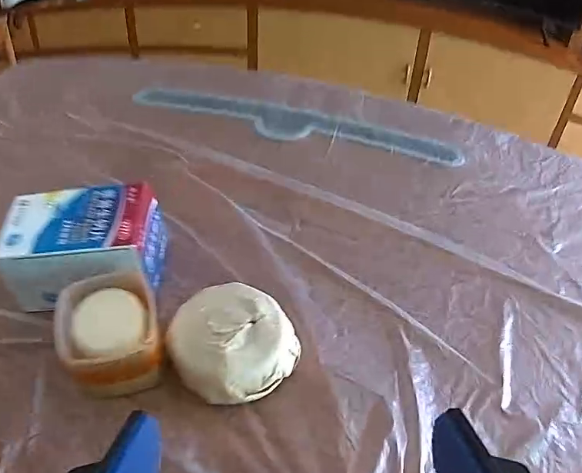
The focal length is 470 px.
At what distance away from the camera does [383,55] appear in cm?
152.6

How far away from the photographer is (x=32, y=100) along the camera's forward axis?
389 mm

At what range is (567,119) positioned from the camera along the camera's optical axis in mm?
1524

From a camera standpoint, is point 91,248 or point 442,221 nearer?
point 91,248

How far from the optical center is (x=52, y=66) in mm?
440

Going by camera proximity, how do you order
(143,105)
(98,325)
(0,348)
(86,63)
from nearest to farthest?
(98,325)
(0,348)
(143,105)
(86,63)

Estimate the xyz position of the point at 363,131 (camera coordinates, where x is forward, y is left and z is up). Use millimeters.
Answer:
(355, -54, 81)

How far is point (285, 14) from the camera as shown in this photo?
1.479m

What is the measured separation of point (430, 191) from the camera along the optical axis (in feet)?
1.011

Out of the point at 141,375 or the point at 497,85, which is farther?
the point at 497,85

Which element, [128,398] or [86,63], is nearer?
[128,398]

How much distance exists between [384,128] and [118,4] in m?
1.556

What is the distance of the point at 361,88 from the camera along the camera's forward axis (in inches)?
64.09

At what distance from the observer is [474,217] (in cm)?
29.5

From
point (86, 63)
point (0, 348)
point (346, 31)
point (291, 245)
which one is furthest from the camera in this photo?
point (346, 31)

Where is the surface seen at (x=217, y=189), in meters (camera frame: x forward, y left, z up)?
(0.299, 0.046, 0.030)

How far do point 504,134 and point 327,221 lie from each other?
0.665 ft

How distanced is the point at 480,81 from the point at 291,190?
4.838 feet

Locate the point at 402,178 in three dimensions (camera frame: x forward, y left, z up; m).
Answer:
(0.316, -0.075, 0.041)

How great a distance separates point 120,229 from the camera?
212 mm

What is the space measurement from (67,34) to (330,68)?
1.031 m

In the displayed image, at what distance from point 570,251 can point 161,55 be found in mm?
1674

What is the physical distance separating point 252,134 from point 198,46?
4.715 feet
